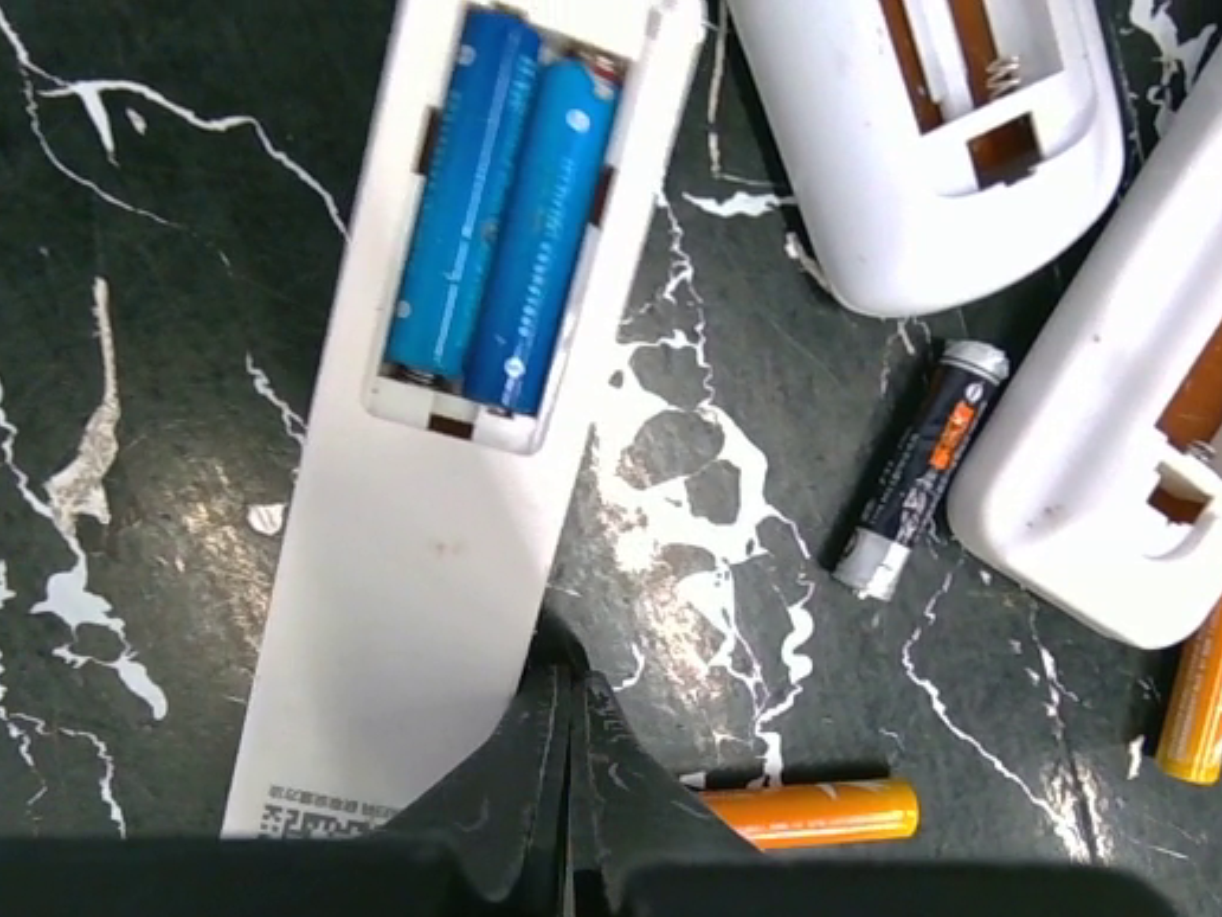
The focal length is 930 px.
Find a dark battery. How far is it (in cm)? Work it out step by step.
Position in the image: (915, 479)
Endpoints: (857, 591), (985, 345)
Apparent span = √((985 - 857)² + (591 - 345)²) = 277 px
Actual span ≈ 4.2 cm
Depth = focal length × actual span / apparent span = 930 × 4.2 / 277 = 14.1 cm
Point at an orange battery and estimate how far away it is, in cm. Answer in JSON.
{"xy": [1216, 659], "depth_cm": 16.2}
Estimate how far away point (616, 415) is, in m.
0.142
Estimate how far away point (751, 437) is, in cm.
14.7
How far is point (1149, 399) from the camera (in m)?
0.134
